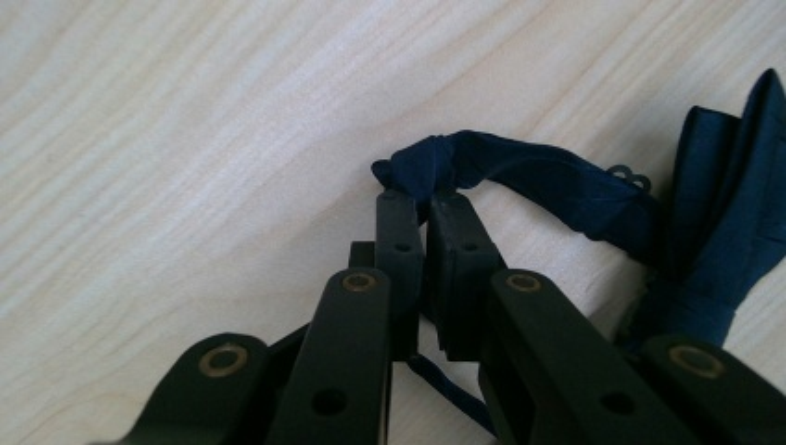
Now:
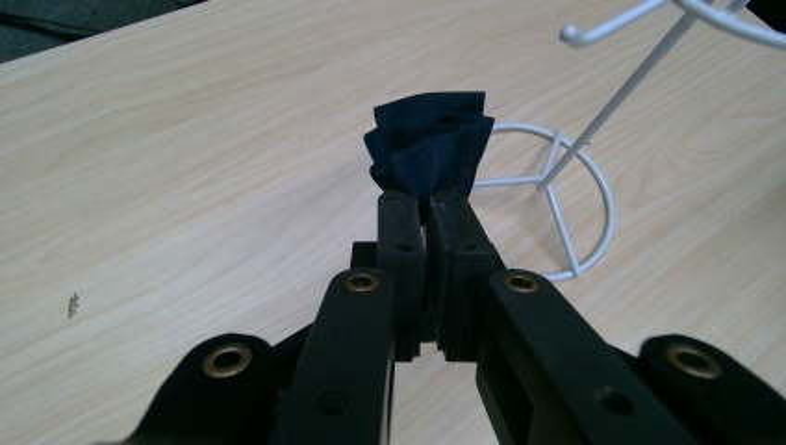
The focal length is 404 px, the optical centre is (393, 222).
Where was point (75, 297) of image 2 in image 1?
out of view
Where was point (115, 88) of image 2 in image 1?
out of view
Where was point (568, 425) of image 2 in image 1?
on the gripper
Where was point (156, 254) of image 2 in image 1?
out of view
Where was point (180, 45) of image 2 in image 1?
out of view
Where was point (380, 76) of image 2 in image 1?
out of view
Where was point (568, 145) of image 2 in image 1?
out of view
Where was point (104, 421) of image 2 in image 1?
out of view
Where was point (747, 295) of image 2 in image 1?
out of view
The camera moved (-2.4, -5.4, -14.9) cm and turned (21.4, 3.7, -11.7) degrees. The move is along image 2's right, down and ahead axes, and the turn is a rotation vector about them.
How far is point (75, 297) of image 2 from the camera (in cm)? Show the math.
Match in image 1: out of view, so can't triangulate
Depth ≈ 25.4 cm
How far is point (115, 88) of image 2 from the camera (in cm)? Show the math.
Match in image 1: out of view, so can't triangulate
Depth ≈ 31.7 cm
